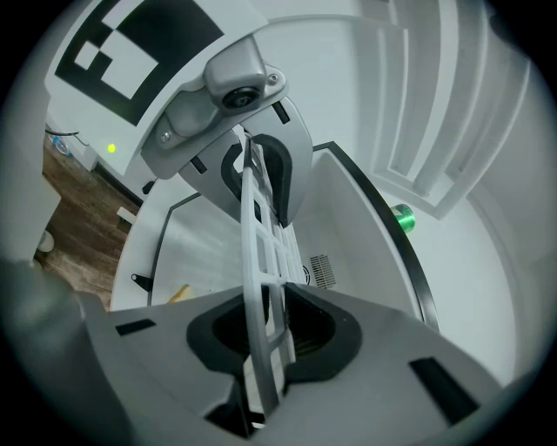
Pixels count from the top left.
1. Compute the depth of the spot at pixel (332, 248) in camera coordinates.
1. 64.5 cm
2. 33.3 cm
2. 33.3 cm
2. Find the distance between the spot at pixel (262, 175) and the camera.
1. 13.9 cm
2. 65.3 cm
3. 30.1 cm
1. 13.9 cm
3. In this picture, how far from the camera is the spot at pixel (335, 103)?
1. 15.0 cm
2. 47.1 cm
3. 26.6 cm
2. 47.1 cm
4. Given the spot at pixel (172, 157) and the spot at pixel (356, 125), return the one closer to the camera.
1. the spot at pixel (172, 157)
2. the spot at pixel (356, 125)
1. the spot at pixel (172, 157)
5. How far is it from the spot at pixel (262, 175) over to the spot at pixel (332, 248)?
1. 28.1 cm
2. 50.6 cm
1. 28.1 cm
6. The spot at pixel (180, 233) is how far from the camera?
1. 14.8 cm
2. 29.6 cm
2. 29.6 cm
